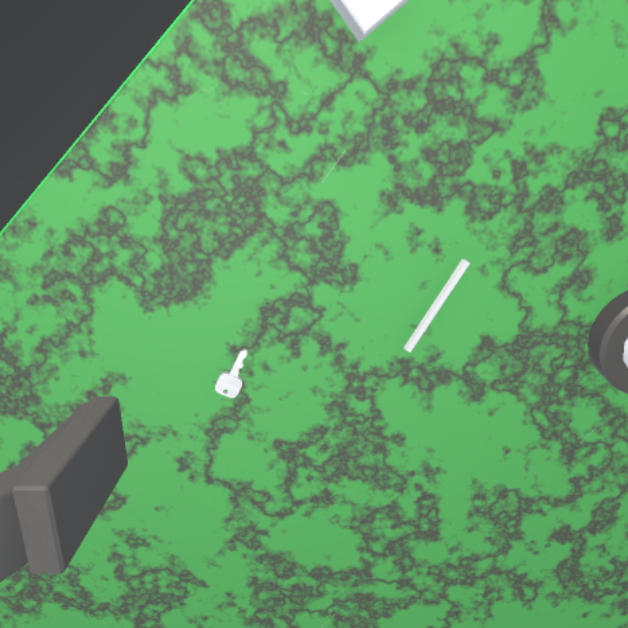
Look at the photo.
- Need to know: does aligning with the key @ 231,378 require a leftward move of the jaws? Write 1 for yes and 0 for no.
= 1
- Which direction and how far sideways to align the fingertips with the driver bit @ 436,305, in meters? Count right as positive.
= +0.073
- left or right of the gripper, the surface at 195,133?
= left
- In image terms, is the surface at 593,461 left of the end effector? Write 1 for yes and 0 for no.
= 0
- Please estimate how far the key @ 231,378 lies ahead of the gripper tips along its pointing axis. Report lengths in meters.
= 0.268
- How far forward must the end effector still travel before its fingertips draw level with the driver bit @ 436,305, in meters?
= 0.265
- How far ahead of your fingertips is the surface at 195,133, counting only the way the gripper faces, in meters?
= 0.261
